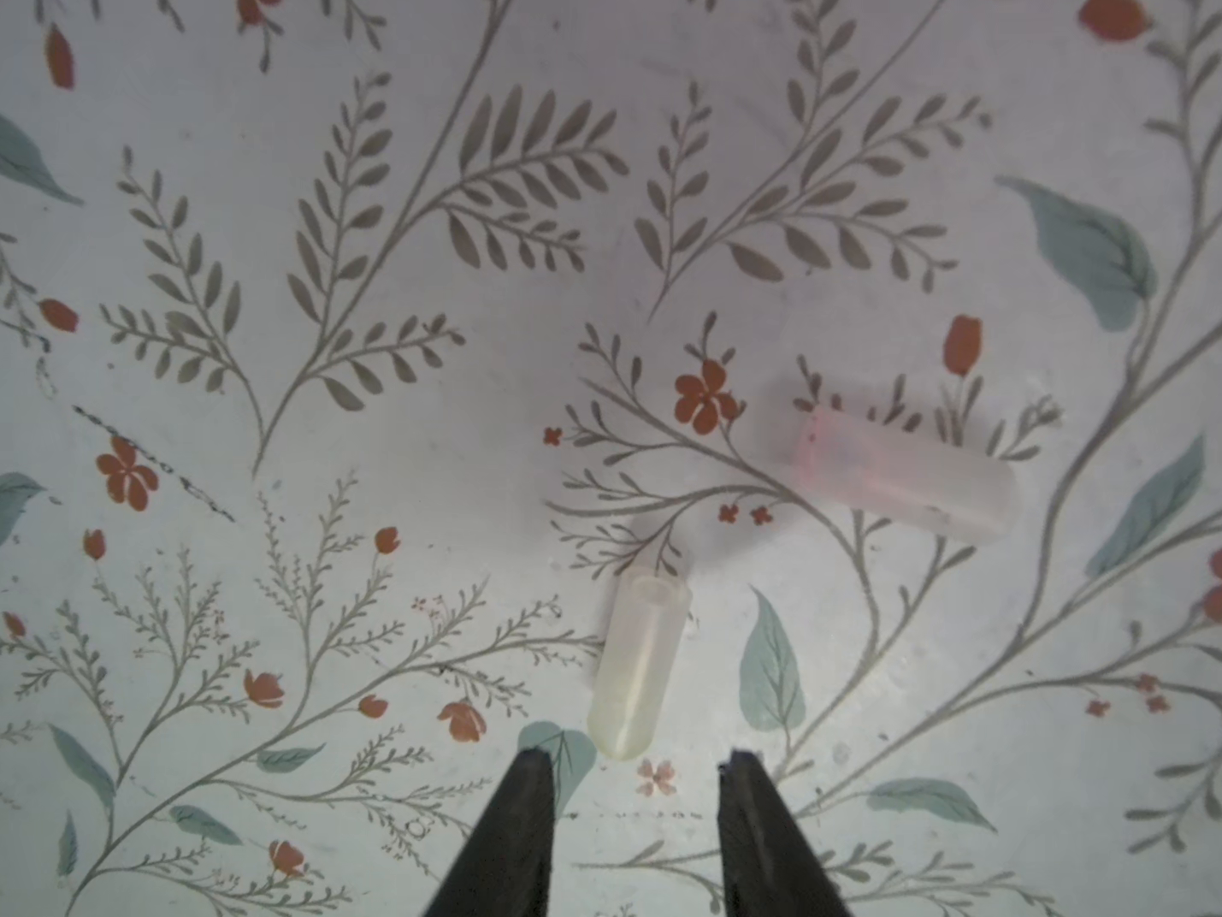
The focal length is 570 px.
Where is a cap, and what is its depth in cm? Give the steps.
Pixel: (635, 669)
Endpoints: (600, 656), (670, 672)
Span in pixels = √((670 - 600)² + (672 - 656)²) = 72 px
Physical span ≈ 1.6 cm
Distance from the camera = focal length × physical span / span in pixels = 570 × 1.6 / 72 = 12.7 cm
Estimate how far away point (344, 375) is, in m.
0.126
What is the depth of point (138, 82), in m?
0.117
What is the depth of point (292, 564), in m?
0.140
